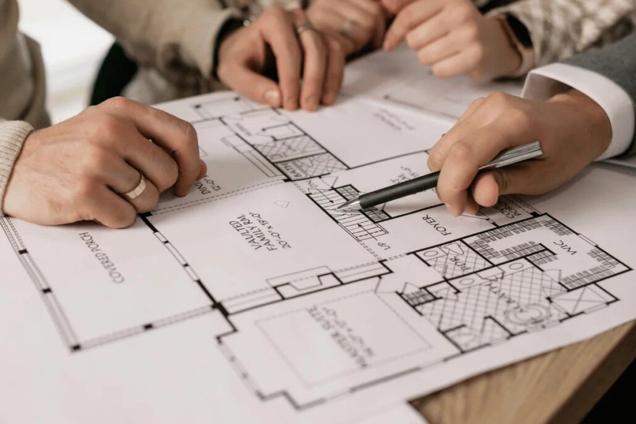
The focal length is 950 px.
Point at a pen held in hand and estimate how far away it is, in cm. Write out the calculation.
Pixel: (435, 176)
Edges: (339, 209), (539, 148)
Span in pixels = √((539 − 339)² + (209 − 148)²) = 209 px
Physical span ≈ 13.0 cm
Depth = focal length × physical span ÷ span in pixels = 950 × 13.0 ÷ 209 = 59.1 cm
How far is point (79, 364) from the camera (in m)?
0.48
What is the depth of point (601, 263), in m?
0.56
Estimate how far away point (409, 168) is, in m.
0.64
